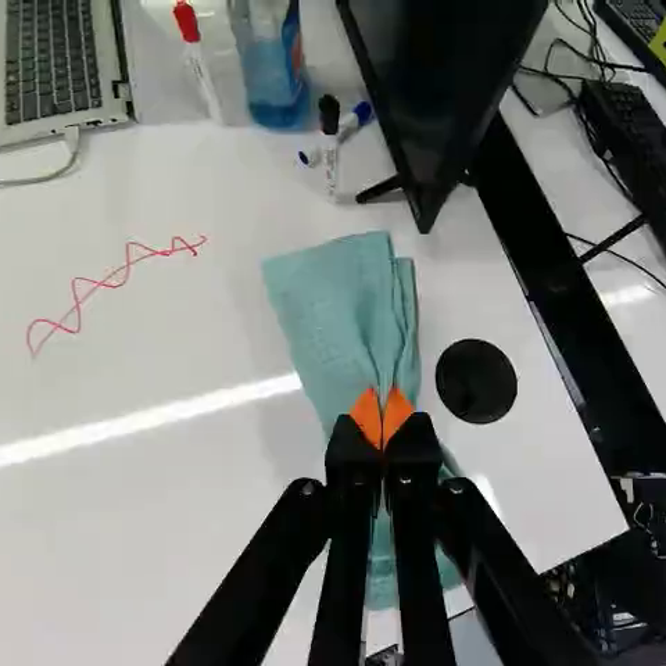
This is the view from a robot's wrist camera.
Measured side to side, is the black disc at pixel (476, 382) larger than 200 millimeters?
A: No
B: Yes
A
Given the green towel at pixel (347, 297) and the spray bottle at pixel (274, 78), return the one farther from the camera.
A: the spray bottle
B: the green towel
A
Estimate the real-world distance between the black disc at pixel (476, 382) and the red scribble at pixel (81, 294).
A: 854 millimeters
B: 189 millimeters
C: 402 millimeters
C
